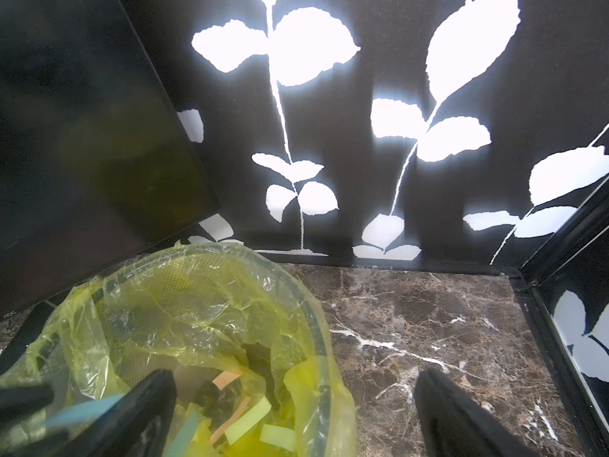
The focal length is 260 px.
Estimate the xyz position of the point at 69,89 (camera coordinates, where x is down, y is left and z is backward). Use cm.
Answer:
(-11.9, 21.8, -22.7)

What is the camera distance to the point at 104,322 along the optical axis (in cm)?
22.0

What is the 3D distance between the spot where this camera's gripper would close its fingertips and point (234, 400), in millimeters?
367

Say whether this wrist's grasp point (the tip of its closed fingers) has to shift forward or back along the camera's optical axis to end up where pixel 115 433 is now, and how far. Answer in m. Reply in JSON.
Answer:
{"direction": "back", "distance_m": 0.031}

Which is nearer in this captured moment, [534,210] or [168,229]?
[168,229]

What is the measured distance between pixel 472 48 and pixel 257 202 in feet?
1.237

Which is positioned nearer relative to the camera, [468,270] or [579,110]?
[579,110]

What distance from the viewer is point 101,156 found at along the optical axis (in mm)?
267

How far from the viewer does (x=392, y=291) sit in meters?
0.510

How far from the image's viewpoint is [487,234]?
0.502m

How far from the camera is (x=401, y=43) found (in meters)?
0.305

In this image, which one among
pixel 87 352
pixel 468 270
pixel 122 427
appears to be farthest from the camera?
pixel 468 270

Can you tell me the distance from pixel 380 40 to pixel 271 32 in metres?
0.126

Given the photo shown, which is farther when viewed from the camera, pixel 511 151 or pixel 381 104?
pixel 511 151

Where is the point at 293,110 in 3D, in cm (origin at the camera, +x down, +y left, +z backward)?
(-15.7, 1.7, -37.1)

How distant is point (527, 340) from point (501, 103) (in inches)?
14.14

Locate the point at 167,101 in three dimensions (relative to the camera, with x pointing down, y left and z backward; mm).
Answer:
(-129, 150, -275)

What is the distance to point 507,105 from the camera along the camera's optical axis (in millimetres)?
341

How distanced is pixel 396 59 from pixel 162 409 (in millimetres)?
372

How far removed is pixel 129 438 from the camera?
0.067m

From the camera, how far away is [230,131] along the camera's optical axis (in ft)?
1.326

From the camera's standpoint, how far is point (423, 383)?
0.088 meters

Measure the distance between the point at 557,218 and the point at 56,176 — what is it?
0.719 meters

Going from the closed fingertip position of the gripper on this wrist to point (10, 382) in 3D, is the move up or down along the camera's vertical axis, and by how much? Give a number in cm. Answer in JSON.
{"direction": "down", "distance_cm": 5.1}

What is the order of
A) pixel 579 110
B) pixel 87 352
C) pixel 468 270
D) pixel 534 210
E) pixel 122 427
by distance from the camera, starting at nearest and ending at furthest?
1. pixel 122 427
2. pixel 87 352
3. pixel 579 110
4. pixel 534 210
5. pixel 468 270

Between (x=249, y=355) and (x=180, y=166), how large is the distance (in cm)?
26.9

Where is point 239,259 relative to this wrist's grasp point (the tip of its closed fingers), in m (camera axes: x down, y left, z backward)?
(-0.024, 0.060, -0.152)
